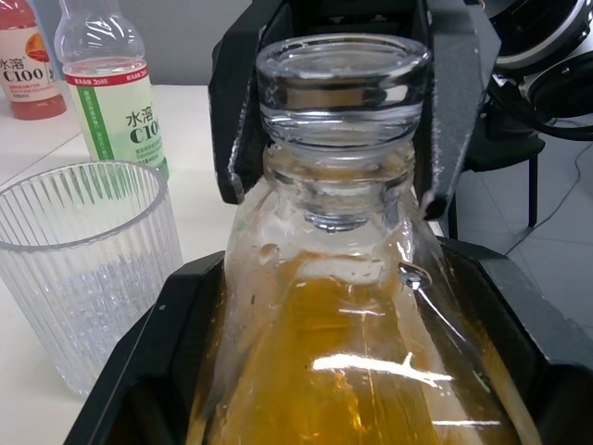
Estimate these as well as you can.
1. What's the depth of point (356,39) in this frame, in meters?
It's about 0.070 m away.
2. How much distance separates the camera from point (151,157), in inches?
12.3 in or so.
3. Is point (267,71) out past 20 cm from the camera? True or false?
False
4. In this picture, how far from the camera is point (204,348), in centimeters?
6.7 cm or so.
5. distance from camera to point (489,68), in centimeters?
Roughly 6.9 cm from the viewpoint.
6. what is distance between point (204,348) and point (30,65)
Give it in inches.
It comes to 20.9 in.
